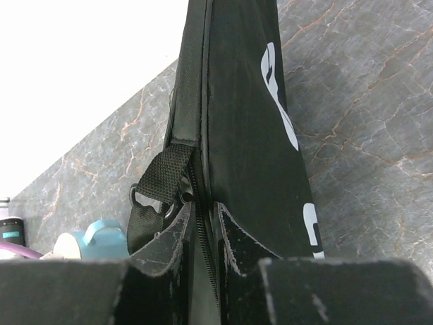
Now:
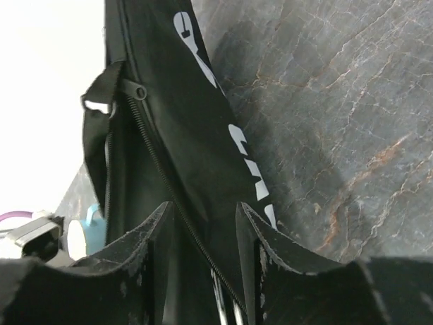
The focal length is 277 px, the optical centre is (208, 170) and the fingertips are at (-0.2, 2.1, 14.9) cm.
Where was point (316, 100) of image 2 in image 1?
[405, 184]
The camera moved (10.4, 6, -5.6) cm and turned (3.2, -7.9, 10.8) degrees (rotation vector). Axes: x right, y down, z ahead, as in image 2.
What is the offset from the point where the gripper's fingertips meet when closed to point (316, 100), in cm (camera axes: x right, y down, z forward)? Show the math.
Same point in image 1: (405, 184)
Lens distortion: small
With the camera's turn undone = (405, 184) rotated by (-3.2, 7.9, -10.8) degrees = (470, 156)
Shift in x = 470 - 316 = 154 px
Pixels from centre = 470 - 208 = 262 px
Depth = (focal length × move right - pixels from centre × move ahead) / shift = (277 × 10.4 - 262 × (-5.6)) / 154 = (2880.8 - (-1467.2)) / 154 = 4348 / 154 = 28.2 cm
Right of the camera = (x - centre x) × depth / focal length = (316 - 208) × 28.2 / 277 = 11.0 cm
Down from the camera = (y - centre y) × depth / focal length = (100 - 170) × 28.2 / 277 = -7.1 cm
From the fingertips = (right, down, depth) - fingertips = (11.0, -7.1, 28.2) - (-0.2, 2.1, 14.9) = (11.2, -9.2, 13.3) cm
Between the fingers? no
